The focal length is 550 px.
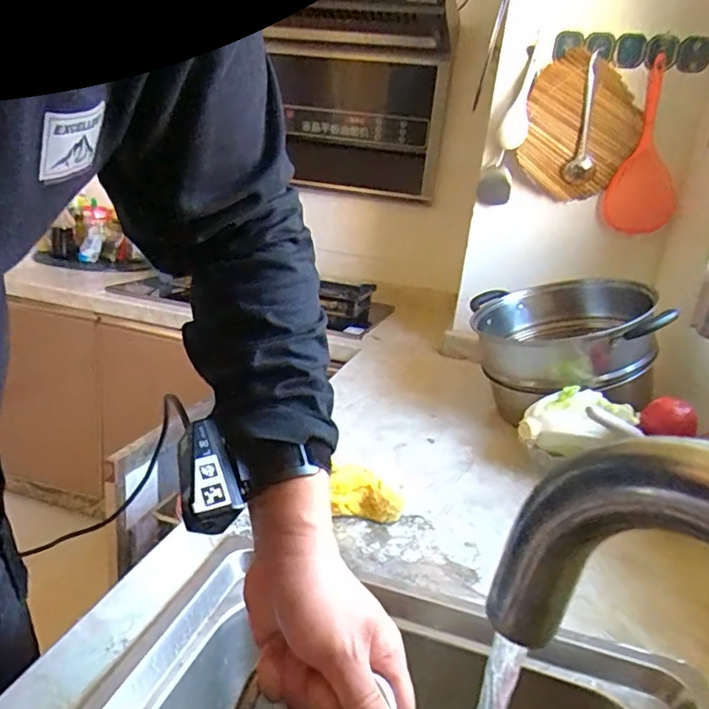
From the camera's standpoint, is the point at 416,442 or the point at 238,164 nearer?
the point at 238,164

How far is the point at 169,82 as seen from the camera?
28.3cm

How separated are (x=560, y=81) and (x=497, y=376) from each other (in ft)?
2.17

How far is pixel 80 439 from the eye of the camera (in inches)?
64.30

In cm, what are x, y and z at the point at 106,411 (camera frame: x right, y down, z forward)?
(-75.3, 17.3, 166.1)

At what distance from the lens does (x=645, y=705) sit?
459 millimetres

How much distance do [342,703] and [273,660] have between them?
48mm

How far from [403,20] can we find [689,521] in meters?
1.55

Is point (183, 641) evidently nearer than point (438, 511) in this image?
Yes

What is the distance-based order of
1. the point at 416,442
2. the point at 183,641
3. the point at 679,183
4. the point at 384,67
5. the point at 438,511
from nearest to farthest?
1. the point at 183,641
2. the point at 438,511
3. the point at 416,442
4. the point at 679,183
5. the point at 384,67

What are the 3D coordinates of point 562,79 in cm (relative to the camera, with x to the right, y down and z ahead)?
(43.3, -57.2, 113.8)

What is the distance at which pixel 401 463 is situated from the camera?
79.7 centimetres

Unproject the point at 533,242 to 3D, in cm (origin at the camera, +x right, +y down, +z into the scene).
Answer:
(41.3, -25.8, 126.3)

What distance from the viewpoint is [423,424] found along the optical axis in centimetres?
92.6

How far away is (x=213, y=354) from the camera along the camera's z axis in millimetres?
402

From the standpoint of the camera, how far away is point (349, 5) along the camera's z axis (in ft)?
4.74

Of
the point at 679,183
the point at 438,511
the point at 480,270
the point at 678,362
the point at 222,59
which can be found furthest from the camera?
the point at 480,270

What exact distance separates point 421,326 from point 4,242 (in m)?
1.76

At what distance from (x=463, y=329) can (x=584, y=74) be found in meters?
0.59

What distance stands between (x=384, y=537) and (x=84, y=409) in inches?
52.71

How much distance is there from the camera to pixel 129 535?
0.87 m

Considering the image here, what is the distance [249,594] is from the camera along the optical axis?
13.68 inches

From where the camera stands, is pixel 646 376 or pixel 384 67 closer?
pixel 646 376
